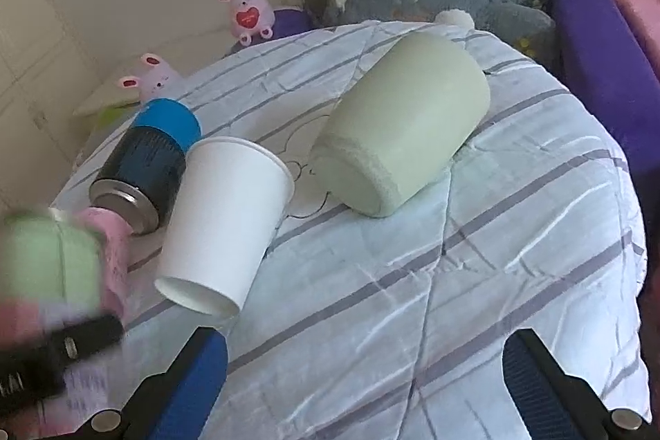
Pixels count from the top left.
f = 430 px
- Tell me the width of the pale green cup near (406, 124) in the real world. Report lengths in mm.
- 74 mm
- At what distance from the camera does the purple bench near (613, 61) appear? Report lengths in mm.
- 538 mm
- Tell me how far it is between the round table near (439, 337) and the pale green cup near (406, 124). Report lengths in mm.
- 112 mm
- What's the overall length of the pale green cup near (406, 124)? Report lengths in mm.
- 123 mm
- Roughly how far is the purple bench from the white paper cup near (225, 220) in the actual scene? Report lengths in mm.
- 608 mm
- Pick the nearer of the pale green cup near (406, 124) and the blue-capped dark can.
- the pale green cup
